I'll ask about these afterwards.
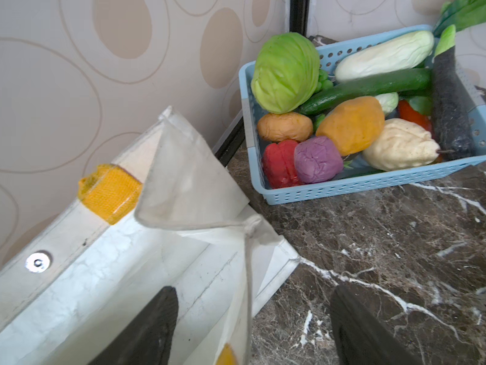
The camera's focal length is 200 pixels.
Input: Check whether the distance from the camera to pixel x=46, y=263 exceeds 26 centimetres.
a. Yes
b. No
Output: b.
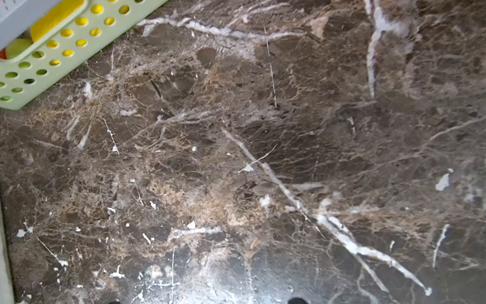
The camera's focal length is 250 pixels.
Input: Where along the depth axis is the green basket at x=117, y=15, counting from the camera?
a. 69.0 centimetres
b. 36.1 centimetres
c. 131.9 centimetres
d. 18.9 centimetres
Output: d.
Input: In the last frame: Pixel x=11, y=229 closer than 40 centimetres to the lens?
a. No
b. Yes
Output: b.
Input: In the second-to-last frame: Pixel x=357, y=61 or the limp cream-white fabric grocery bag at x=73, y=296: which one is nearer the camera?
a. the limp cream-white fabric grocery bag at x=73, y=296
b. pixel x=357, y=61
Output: a.
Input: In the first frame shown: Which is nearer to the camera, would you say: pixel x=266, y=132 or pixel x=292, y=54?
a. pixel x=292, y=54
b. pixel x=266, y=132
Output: a.
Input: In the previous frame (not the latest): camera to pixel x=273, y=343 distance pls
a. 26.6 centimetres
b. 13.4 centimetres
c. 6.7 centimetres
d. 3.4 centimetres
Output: a.
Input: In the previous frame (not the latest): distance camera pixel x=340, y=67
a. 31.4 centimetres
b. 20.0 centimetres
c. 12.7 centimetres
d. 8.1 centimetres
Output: a.
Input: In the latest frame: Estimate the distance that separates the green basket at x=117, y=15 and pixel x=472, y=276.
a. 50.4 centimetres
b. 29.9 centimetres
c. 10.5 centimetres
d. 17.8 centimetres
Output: b.
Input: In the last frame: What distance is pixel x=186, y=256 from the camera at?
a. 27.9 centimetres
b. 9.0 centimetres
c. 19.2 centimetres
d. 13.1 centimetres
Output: c.
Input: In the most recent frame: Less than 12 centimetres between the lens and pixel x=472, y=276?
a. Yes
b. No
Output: b.
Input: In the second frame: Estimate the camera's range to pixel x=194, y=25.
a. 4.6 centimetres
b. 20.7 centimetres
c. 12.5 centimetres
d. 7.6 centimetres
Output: b.
